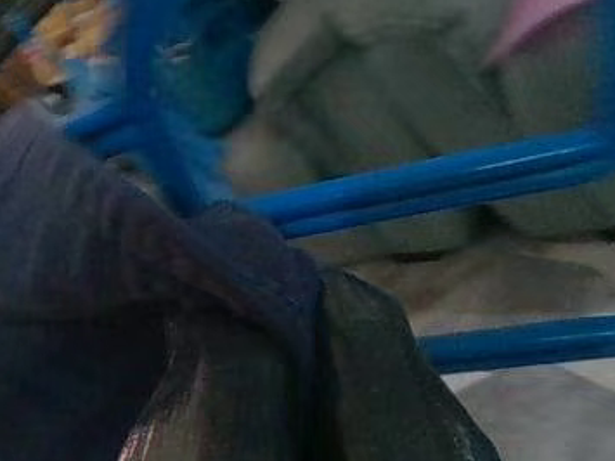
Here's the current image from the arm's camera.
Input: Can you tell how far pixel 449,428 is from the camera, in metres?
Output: 0.065 metres.
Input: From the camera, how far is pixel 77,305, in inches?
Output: It's 3.8 inches away.
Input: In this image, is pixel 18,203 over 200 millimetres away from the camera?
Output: no
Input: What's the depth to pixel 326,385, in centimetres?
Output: About 6.7 centimetres.
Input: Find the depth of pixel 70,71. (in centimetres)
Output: Close to 72.2 centimetres.
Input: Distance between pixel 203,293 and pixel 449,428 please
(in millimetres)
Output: That's roughly 30 millimetres.
